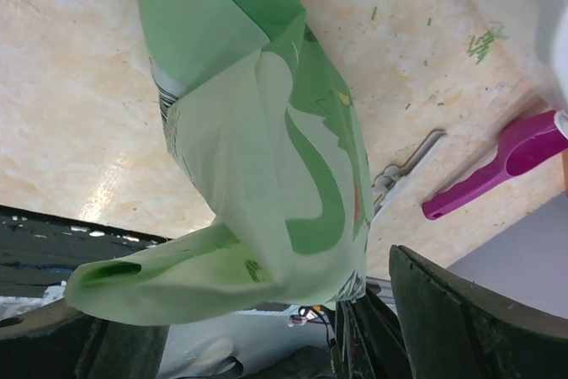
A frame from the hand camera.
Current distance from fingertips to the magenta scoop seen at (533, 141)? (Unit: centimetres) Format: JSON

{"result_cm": 39.8}

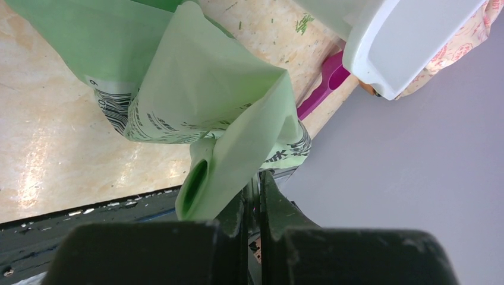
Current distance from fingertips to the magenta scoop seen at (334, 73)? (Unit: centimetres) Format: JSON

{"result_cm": 39.4}

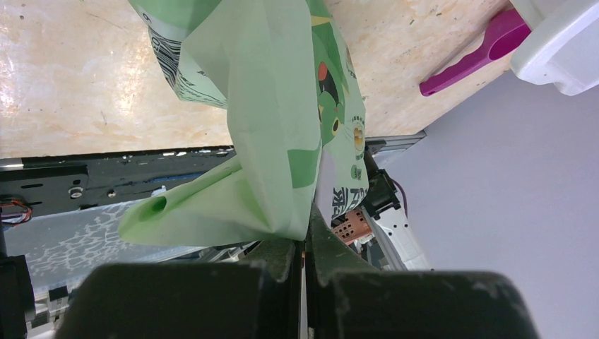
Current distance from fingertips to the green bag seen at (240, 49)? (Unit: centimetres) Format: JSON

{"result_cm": 7.9}

